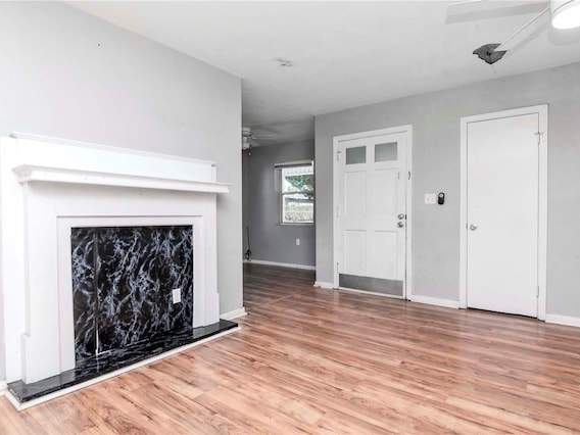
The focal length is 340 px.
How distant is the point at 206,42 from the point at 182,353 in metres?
2.50

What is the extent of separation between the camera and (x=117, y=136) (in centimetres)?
260

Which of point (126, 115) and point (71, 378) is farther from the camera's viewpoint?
point (126, 115)

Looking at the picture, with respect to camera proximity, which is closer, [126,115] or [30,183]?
[30,183]

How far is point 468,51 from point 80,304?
367 cm

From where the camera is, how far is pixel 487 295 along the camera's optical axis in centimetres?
370

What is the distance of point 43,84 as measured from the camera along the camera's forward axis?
2.24 meters

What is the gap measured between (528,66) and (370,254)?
2642mm

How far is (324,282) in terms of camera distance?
4.99 metres

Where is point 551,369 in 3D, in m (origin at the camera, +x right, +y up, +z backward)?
(1.80, -1.04, -2.33)

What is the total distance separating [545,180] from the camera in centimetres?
337

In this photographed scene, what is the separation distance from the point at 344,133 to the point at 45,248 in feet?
12.2

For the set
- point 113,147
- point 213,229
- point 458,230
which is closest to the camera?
point 113,147

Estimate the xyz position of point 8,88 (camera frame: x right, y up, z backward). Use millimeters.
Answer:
(-1709, 785, -2094)

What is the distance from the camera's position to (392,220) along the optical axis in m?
4.36

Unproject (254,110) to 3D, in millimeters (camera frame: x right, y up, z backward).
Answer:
(-491, 1490, -4782)

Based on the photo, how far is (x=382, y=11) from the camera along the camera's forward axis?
94.7 inches

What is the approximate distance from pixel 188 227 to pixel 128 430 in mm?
1623

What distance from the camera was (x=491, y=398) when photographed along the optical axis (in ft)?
6.42

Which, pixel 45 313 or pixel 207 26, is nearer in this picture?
pixel 45 313

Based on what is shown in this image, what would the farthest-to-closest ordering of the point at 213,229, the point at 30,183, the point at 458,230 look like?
the point at 458,230, the point at 213,229, the point at 30,183

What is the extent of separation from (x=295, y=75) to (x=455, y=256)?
2.68 metres

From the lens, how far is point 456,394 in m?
2.00
